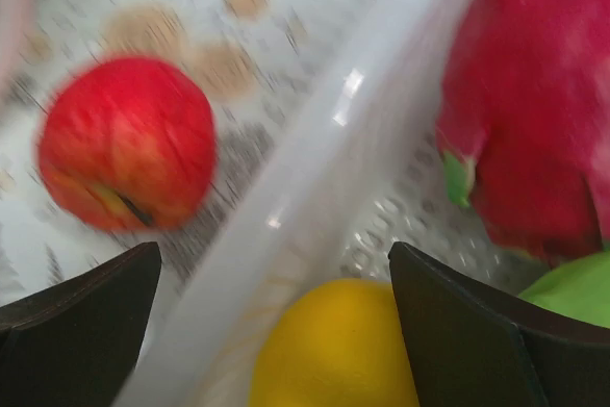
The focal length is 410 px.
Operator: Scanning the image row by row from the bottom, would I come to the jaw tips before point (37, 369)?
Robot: No.
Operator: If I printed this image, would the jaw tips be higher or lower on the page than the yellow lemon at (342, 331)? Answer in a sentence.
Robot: The jaw tips are higher in the image.
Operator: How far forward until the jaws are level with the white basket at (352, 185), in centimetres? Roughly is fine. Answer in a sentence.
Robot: Ignoring sideways offset, the white basket at (352, 185) is ahead of the fingertips along the gripper's axis by 5 centimetres.
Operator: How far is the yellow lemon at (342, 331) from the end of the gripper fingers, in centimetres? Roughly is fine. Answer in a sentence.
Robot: From the end effector fingertips to the yellow lemon at (342, 331) it is 4 centimetres.
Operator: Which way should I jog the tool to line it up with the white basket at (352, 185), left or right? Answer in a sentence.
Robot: Measured against the claw, the white basket at (352, 185) lies right.
